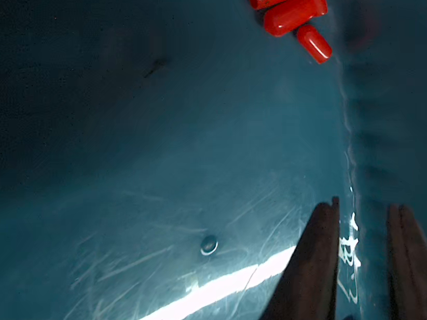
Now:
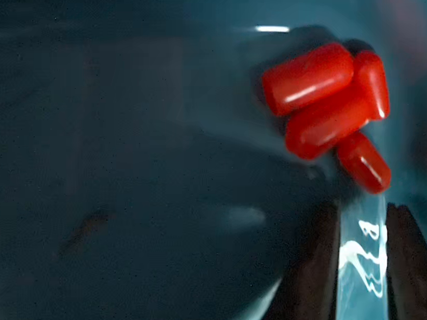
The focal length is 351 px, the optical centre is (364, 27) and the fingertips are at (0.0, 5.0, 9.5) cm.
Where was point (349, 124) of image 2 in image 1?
[300, 16]
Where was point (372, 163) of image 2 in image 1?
[318, 42]
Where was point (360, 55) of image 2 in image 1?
out of view
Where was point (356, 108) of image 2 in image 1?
[305, 7]
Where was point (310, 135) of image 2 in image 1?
[277, 20]
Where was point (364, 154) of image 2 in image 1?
[312, 36]
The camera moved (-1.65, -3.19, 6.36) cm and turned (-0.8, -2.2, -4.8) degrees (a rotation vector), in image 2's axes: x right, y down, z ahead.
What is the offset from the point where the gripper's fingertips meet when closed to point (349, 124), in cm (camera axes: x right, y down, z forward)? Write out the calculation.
In image 1: (300, 16)
Lens distortion: small
Without the rotation = (300, 16) rotated by (0.8, 2.2, 4.8) degrees = (315, 6)
Shift in y = 6 - 124 = -118 px
Pixels from centre = 6 - 27 = -21 px
Depth = (focal length * move down - pixels from centre * move ahead) / shift = (351 * (-3.19) - (-21) * 6.36) / (-118) = (-1119.69 - (-133.56)) / (-118) = -986.13 / (-118) = 8.4 cm
Right of the camera = (x - centre x) * depth / focal length = (349 - 364) * 8.4 / 351 = -0.4 cm
Down from the camera = (y - centre y) * depth / focal length = (124 - 27) * 8.4 / 351 = 2.3 cm
From the fingertips = (right, down, depth) - fingertips = (-0.4, 2.3, 8.4) - (0.0, 5.0, 9.5) = (-0.4, -2.7, -1.1) cm
Between the fingers? no
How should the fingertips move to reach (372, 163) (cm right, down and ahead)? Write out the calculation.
In image 1: (318, 42)
Lens distortion: small
Without the rotation = (318, 42) rotated by (0.8, 2.2, 4.8) degrees = (331, 34)
Shift in y = 34 - 163 = -129 px
Pixels from centre = 34 - 27 = 7 px
Depth = (focal length * move down - pixels from centre * move ahead) / shift = (351 * (-3.19) - 7 * 6.36) / (-129) = (-1119.69 - 44.52) / (-129) = -1164.21 / (-129) = 9.0 cm
Right of the camera: about 0.2 cm
Down from the camera: about 3.3 cm
From the fingertips = (right, down, depth) - fingertips = (0.2, 3.3, 9.0) - (0.0, 5.0, 9.5) = (0.2, -1.7, -0.5) cm
Between the fingers? no
